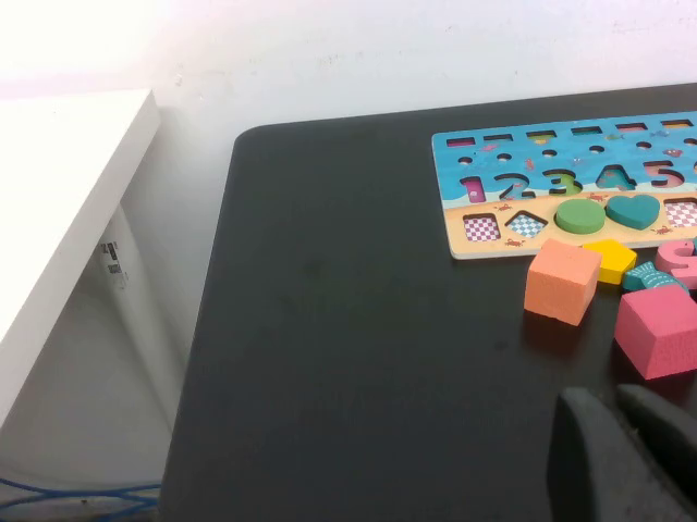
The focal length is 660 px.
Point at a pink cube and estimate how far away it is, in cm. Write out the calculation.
Location: (658, 330)
Opposite edges: (655, 287), (655, 378)
Size in pixels = 378 - 287 = 91 px
Real size ≈ 5.4 cm
Distance from the camera = focal length × real size / size in pixels = 660 × 5.4 / 91 = 39.2 cm
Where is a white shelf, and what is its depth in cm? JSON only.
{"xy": [65, 208], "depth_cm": 49.7}
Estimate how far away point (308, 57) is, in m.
0.64
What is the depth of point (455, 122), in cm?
63.9
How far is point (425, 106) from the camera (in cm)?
67.6
